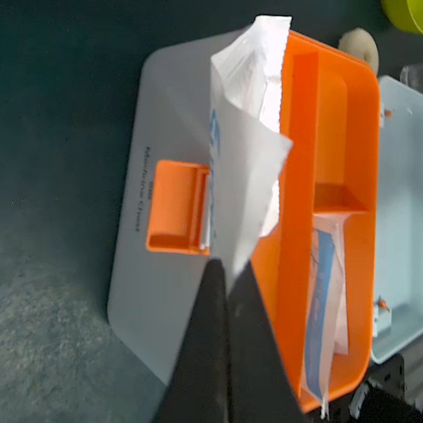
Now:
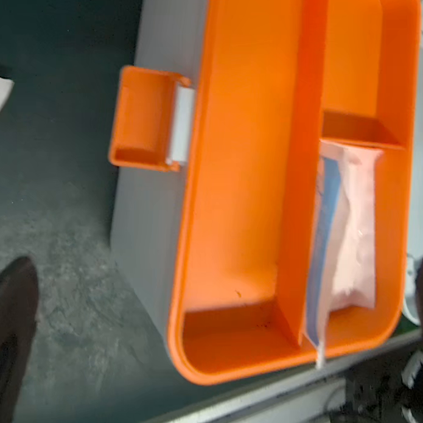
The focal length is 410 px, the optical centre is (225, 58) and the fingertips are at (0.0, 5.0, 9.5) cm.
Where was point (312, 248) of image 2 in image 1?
[309, 310]
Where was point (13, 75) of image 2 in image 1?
[19, 156]
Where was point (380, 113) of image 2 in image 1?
[347, 181]
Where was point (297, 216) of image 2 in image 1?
[294, 282]
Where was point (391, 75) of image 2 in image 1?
[356, 149]
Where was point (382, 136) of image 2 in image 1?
[350, 201]
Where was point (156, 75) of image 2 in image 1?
[185, 168]
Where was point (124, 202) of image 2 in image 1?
[121, 273]
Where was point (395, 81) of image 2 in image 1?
[360, 155]
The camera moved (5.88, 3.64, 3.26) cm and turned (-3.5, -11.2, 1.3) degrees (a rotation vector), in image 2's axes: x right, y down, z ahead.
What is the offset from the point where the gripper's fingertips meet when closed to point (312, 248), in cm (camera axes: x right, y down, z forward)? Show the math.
Match in image 1: (309, 310)
Lens distortion: small
Without the rotation = (309, 310) rotated by (3.5, 11.2, -1.3) degrees = (398, 288)
Parallax in x = 398 - 312 = 86 px
Pixels from centre = 398 - 225 = 173 px
Depth = (focal length * move right - pixels from centre * move ahead) / parallax = (410 * 5.88 - 173 * 3.26) / 86 = (2410.8 - 563.98) / 86 = 1846.82 / 86 = 21.5 cm
Right of the camera: about 4.6 cm
Down from the camera: about 9.3 cm
Offset = (right, down, depth) - fingertips = (4.6, 9.3, 21.5) - (0.0, 5.0, 9.5) = (4.6, 4.3, 12.0) cm
Between the fingers? no
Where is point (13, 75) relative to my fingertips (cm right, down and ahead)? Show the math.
Match in image 1: (19, 156)
Lens distortion: small
Without the rotation = (19, 156) rotated by (3.5, 11.2, -1.3) degrees = (115, 127)
Parallax in x = 115 - 13 = 102 px
Pixels from centre = 115 - 225 = -110 px
Depth = (focal length * move right - pixels from centre * move ahead) / parallax = (410 * 5.88 - (-110) * 3.26) / 102 = (2410.8 - (-358.6)) / 102 = 2769.4 / 102 = 27.2 cm
Right of the camera = (x - centre x) * depth / focal length = (13 - 225) * 27.2 / 410 = -14.1 cm
Down from the camera = (y - centre y) * depth / focal length = (75 - 58) * 27.2 / 410 = 1.1 cm
Offset = (right, down, depth) - fingertips = (-14.1, 1.1, 27.2) - (0.0, 5.0, 9.5) = (-14.1, -3.9, 17.7) cm
Between the fingers? no
